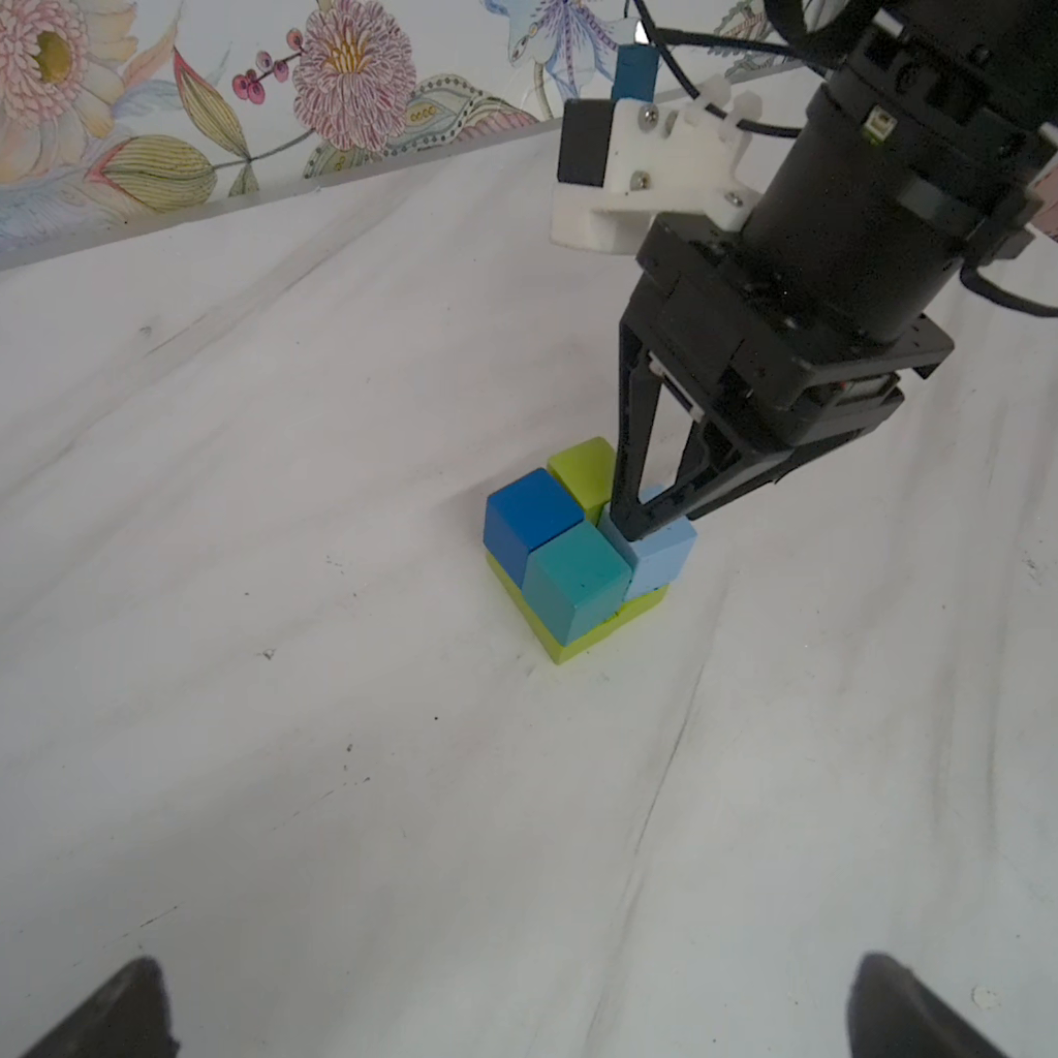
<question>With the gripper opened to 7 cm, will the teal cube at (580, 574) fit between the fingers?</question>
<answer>yes</answer>
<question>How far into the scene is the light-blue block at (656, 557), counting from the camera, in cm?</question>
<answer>28.1 cm</answer>
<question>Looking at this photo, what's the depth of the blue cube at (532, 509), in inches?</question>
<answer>11.2 in</answer>
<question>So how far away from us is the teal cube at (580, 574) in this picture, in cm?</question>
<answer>27.0 cm</answer>
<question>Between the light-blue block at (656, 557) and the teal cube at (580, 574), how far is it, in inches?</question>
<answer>1.4 in</answer>
